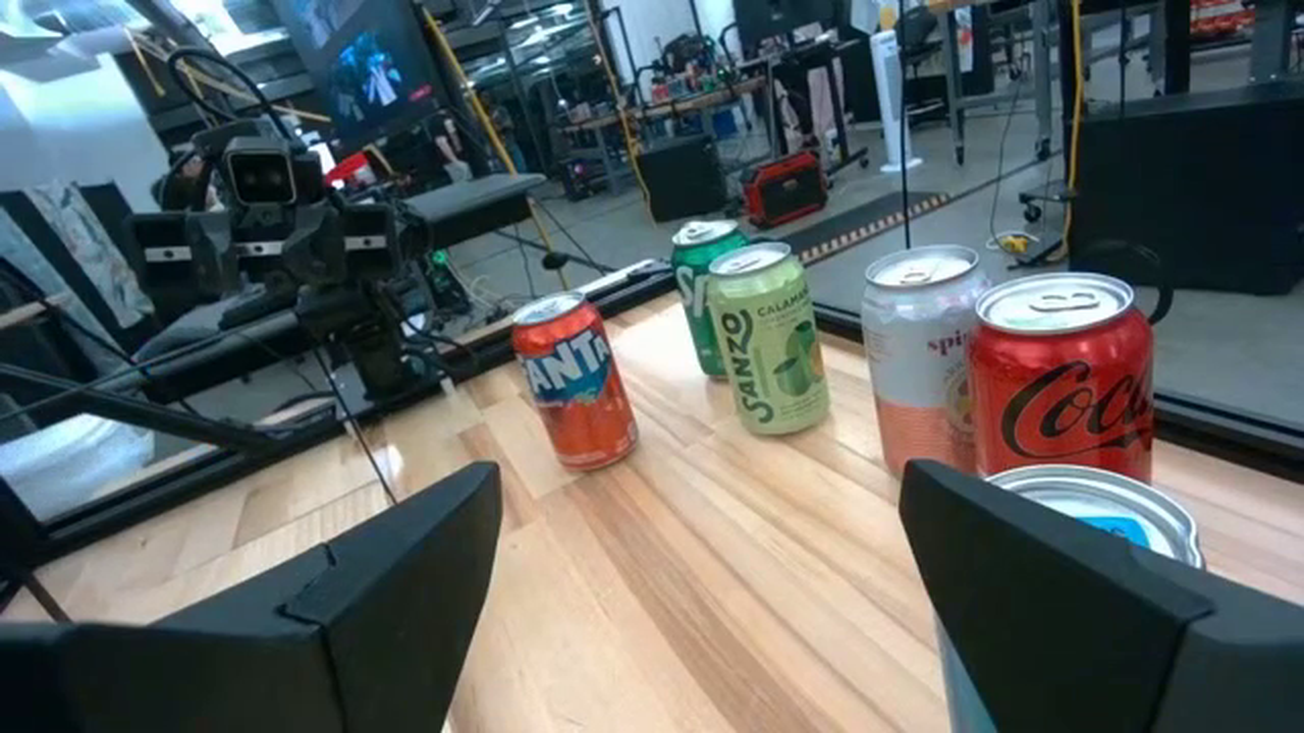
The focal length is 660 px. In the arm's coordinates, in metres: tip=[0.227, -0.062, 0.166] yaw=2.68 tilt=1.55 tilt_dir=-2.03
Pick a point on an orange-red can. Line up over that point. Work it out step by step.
Orange-red can: pixel (573, 383)
Spot straight below the gripper: below the picture
Gap right in the picture: about -0.093 m
Gap up in the picture: about 0.324 m
Picture right, in the arm's axes = (cos(yaw), sin(yaw)) = (cos(2.68), sin(2.68)) = (-0.895, 0.445)
Picture up, in the arm's axes = (-sin(yaw), cos(yaw)) = (-0.445, -0.895)
Move = gap right * picture right + gap up * picture up = -0.093 * (-0.895, 0.445) + 0.324 * (-0.445, -0.895) = (-0.061, -0.331) m
New position = tip + move = (0.227, -0.062) + (-0.061, -0.331) = (0.166, -0.393) m
Distance to move = sqrt((-0.061)^2 + (-0.331)^2) = 0.337 m
Already lined up (within 0.02 m)? 0.337 >= 0.02, so no
